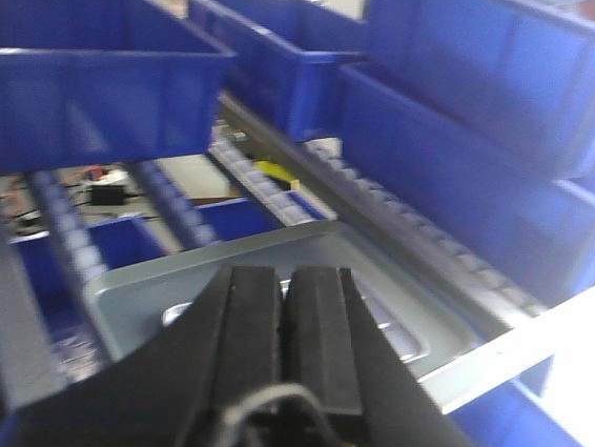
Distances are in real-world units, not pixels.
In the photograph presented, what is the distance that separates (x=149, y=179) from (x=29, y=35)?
488 millimetres

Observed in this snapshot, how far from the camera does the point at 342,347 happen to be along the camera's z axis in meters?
0.091

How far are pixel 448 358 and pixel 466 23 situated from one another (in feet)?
1.391

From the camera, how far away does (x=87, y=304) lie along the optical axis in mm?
509

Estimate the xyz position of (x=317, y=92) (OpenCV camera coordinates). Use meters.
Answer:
(0.035, -0.224, 0.877)

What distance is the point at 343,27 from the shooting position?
1086 mm

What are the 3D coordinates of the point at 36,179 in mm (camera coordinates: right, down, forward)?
(-359, -61, 702)

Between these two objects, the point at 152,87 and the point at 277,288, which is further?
the point at 152,87

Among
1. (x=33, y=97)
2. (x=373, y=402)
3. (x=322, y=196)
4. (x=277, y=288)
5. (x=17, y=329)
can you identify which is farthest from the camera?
(x=322, y=196)

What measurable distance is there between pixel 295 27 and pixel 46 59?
0.736 meters

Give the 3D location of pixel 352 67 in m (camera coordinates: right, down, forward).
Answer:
(0.091, -0.258, 0.854)

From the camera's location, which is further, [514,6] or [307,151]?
[307,151]

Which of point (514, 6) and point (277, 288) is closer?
point (277, 288)

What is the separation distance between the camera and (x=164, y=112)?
0.758m

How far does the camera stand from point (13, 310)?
466mm

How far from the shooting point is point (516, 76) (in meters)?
0.644

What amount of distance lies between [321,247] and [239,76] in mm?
462

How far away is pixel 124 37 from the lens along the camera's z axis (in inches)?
42.85

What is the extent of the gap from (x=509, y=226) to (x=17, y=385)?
0.595m

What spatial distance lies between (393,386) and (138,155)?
756 millimetres

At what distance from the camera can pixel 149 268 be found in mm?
557

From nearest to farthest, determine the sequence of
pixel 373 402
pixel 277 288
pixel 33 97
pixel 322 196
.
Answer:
1. pixel 373 402
2. pixel 277 288
3. pixel 33 97
4. pixel 322 196

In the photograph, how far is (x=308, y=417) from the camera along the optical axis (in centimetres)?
7.7
